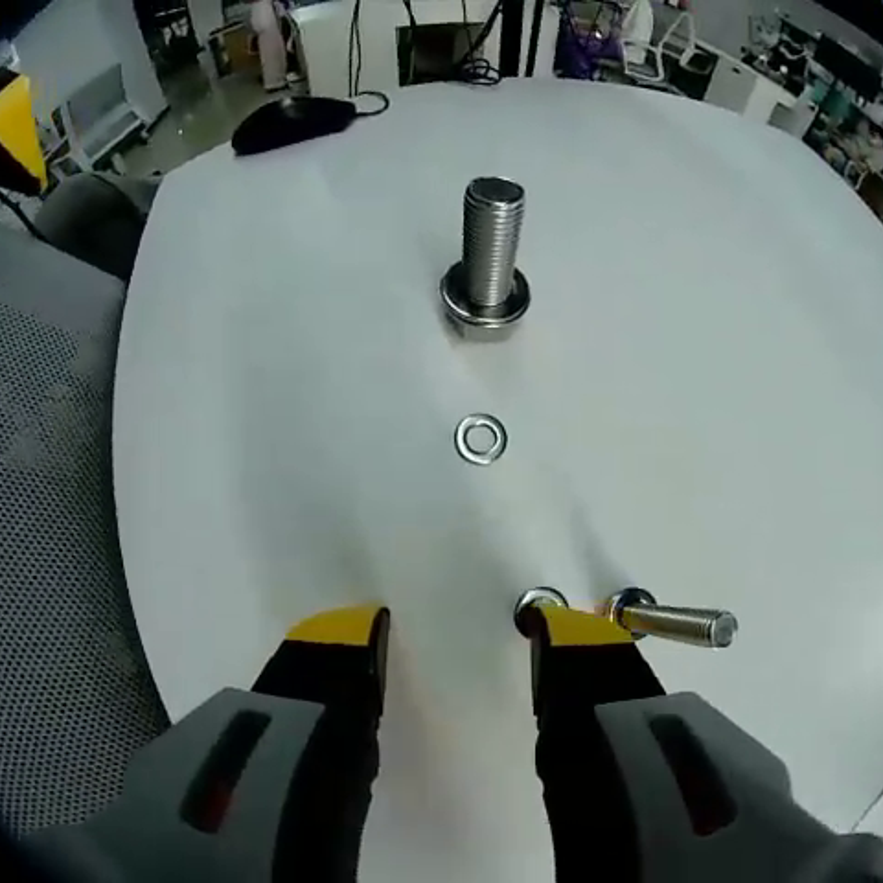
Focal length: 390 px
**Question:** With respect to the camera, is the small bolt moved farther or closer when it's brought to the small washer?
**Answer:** farther

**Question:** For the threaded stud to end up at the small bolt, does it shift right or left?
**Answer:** right

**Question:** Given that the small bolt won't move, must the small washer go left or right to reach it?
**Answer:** right

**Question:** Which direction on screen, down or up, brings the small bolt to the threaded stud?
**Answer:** up

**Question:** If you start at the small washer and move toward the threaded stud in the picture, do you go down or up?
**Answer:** up

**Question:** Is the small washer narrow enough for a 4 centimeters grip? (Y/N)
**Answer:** Y

